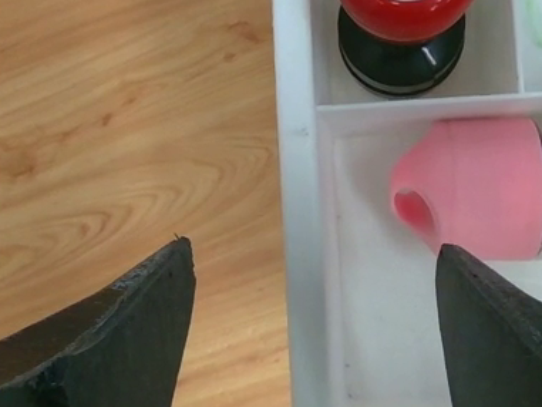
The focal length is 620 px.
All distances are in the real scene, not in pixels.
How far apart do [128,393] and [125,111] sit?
0.357 meters

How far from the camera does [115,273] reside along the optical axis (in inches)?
17.09

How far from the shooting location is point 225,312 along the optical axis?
0.422 meters

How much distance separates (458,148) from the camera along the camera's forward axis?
165mm

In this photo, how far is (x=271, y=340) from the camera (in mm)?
417

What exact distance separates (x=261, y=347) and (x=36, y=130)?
0.219 m

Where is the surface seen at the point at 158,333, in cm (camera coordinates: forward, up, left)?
(11.8, -2.4, 2.1)

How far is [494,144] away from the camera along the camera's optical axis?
0.532 feet

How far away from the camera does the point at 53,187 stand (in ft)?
1.450

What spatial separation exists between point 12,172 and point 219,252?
0.160m

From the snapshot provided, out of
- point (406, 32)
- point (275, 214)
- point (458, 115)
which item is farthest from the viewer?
point (275, 214)

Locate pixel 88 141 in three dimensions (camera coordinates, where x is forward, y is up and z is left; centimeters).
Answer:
(43.8, 4.4, 12.7)

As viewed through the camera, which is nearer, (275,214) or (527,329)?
(527,329)

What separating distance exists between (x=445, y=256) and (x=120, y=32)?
359 millimetres

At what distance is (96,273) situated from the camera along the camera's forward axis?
1.431ft

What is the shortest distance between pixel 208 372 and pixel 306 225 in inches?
11.45

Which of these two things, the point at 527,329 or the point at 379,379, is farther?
the point at 379,379

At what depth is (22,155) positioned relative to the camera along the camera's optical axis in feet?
1.462

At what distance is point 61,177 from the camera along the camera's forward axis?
44.1 centimetres

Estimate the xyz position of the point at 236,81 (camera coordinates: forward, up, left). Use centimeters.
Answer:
(42.3, 8.4, 2.3)

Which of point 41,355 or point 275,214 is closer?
point 41,355

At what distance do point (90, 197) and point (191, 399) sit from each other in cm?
15.5

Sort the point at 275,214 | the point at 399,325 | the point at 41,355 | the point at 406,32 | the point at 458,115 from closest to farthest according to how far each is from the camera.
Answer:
the point at 41,355 < the point at 406,32 < the point at 458,115 < the point at 399,325 < the point at 275,214
